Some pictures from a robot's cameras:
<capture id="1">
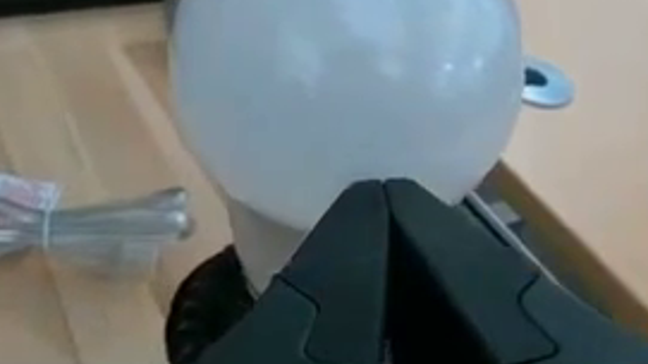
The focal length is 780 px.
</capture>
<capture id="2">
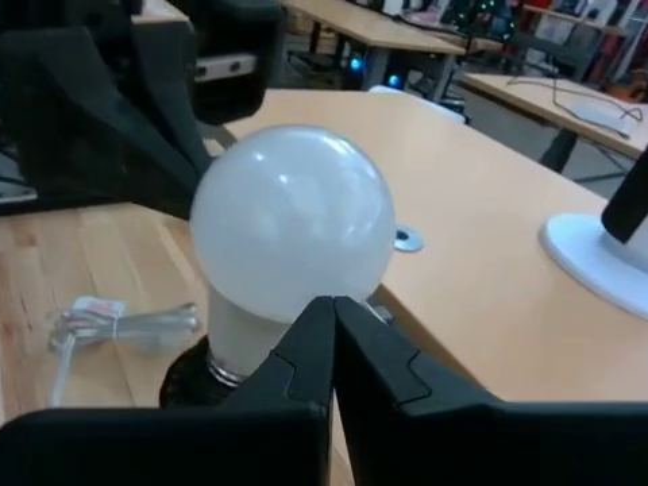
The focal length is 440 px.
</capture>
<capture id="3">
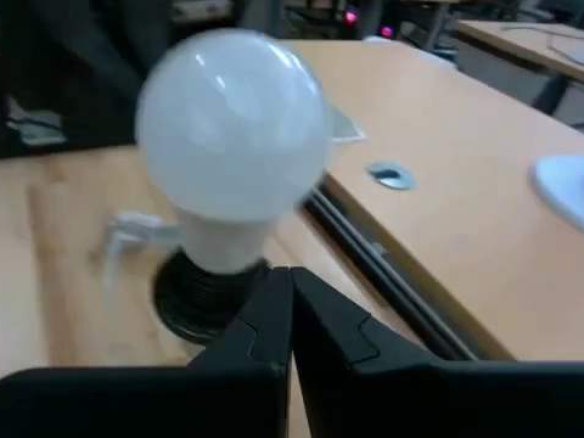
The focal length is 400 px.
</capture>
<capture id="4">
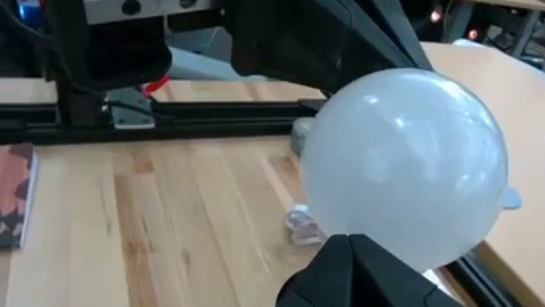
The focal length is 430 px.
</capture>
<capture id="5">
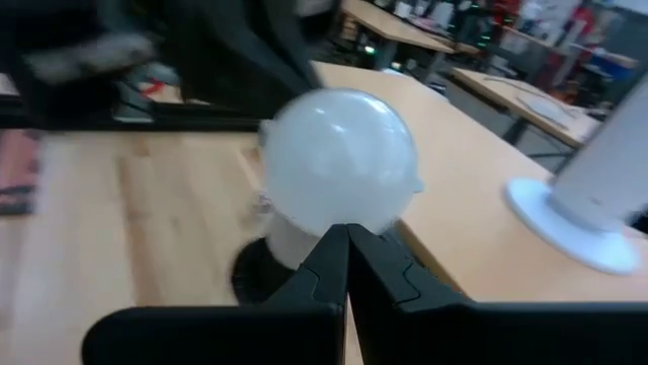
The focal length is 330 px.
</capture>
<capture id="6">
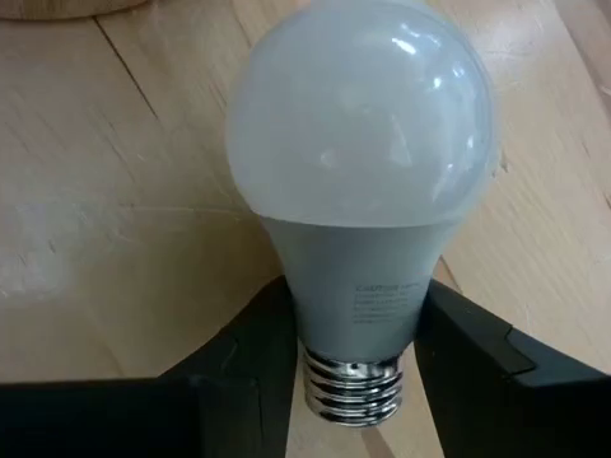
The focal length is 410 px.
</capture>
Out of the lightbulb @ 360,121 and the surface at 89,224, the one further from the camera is the surface at 89,224.
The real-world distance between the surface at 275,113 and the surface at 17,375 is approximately 3 in.
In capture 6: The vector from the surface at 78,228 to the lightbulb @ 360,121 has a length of 3 in.
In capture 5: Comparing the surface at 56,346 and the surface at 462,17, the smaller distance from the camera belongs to the surface at 56,346.
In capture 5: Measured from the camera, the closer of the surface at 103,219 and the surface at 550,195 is the surface at 103,219.
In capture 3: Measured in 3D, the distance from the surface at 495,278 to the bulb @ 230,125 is 18 in.
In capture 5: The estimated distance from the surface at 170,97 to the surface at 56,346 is 18 in.
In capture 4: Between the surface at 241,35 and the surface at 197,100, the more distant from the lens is the surface at 197,100.
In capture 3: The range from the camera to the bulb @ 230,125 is 5 in.
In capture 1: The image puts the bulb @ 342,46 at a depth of 5 in.
